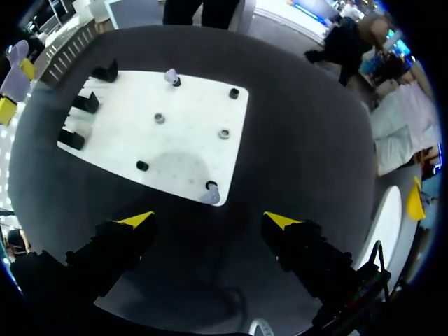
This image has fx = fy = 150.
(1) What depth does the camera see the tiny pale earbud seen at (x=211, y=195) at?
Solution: 12.8 centimetres
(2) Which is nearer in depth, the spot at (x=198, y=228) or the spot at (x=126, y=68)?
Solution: The spot at (x=198, y=228)
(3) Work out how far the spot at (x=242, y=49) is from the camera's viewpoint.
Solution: 20.8 centimetres
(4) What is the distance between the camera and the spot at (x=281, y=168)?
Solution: 17.3 centimetres
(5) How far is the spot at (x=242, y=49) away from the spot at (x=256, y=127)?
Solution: 16.5 centimetres
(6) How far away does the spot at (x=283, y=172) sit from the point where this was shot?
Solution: 17.2 centimetres
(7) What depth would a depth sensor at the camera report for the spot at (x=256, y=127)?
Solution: 18.0 centimetres
